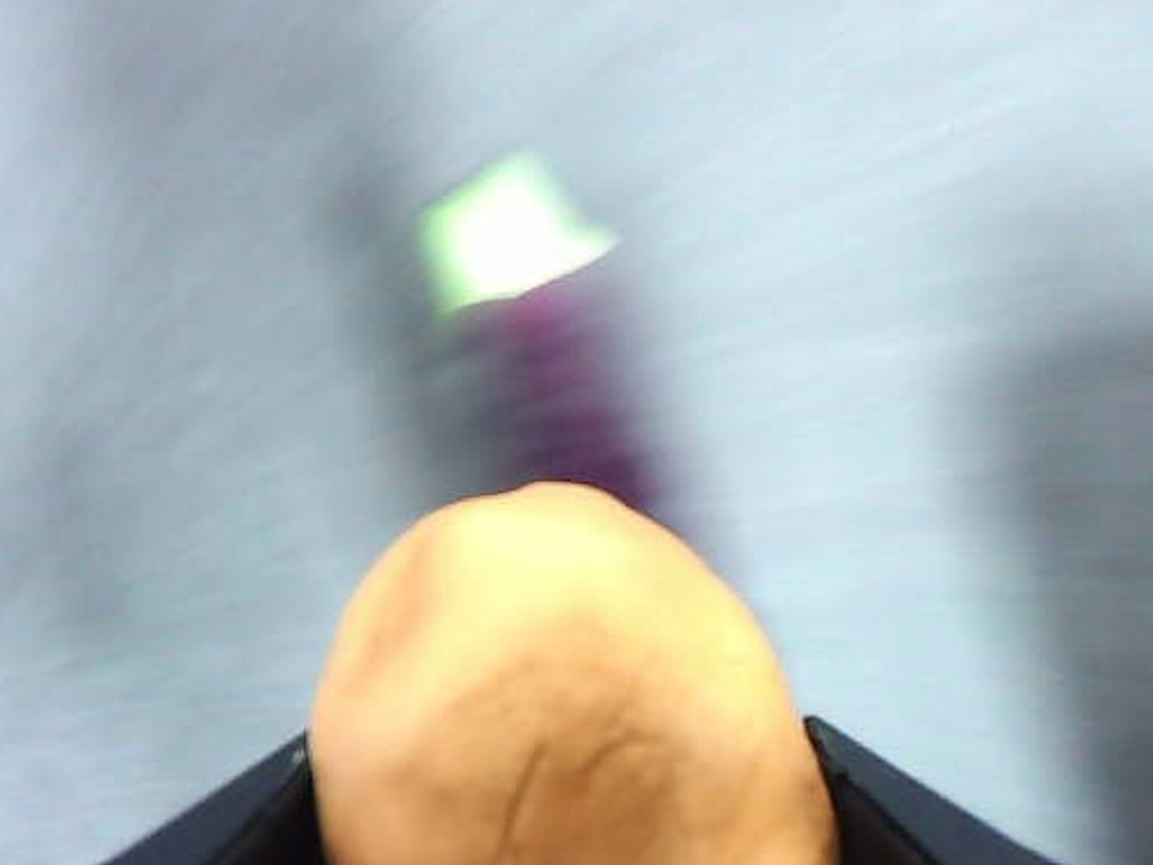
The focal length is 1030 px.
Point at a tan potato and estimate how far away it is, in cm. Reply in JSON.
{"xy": [581, 834], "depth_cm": 9.3}
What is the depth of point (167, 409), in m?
0.232
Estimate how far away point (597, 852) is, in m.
0.093
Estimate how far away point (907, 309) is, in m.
0.276
